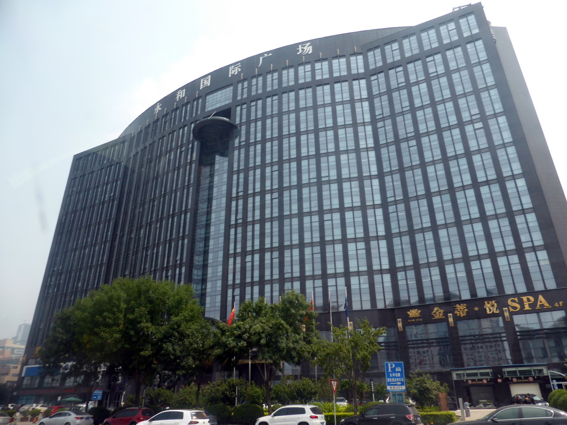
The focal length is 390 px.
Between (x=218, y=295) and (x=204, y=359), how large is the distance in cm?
3256

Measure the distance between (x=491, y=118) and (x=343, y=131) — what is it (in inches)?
910

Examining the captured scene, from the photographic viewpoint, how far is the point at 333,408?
1230 inches

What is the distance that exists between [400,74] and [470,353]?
46709 mm

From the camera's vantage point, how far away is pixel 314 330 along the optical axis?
1433 inches

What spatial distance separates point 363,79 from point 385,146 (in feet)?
50.6

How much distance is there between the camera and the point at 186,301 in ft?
126

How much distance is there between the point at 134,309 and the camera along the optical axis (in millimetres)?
35656

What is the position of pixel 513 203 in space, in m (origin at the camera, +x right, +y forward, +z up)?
(30.66, 52.22, 1.22)

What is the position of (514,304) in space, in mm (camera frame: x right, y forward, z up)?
(28128, 47562, -11218)

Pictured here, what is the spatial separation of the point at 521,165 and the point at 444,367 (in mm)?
28977

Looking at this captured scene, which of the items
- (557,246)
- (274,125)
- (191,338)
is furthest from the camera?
(274,125)

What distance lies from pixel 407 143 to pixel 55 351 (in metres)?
55.8

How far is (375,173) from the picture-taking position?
64438 millimetres

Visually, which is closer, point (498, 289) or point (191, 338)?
point (191, 338)

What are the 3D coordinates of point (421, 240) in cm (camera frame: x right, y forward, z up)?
(2014, 5700, -408)

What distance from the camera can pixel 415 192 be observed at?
60000 mm

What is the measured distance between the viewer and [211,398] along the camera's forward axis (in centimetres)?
3441

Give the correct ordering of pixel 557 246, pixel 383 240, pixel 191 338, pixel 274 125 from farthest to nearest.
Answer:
pixel 274 125, pixel 383 240, pixel 557 246, pixel 191 338

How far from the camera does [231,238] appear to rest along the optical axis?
69688 mm

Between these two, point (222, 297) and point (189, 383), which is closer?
point (189, 383)

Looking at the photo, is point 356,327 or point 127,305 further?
point 356,327

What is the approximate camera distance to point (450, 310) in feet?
168
